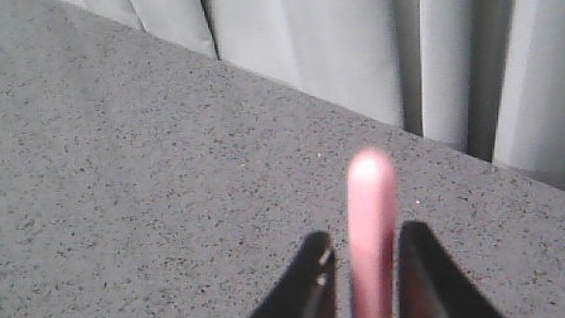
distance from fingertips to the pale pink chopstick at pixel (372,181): 28 millimeters
